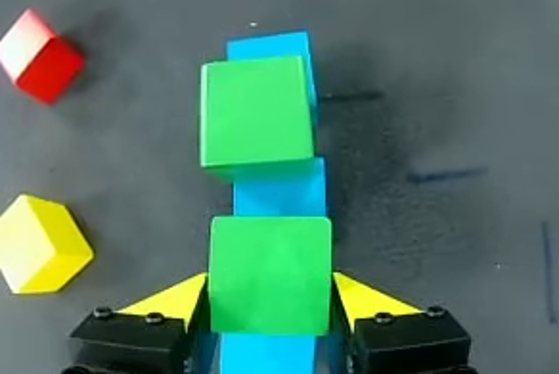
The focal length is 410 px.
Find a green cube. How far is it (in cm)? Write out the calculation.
Location: (270, 267)
Edges: (207, 275), (332, 277)
Apparent span = sqrt((332 - 207)**2 + (277 - 275)**2) = 125 px
Physical span ~ 2.8 cm
Distance from the camera = focal length * physical span / apparent span = 410 * 2.8 / 125 = 9.2 cm
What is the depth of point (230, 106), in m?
0.109
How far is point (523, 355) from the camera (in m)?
0.128
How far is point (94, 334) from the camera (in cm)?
6.9
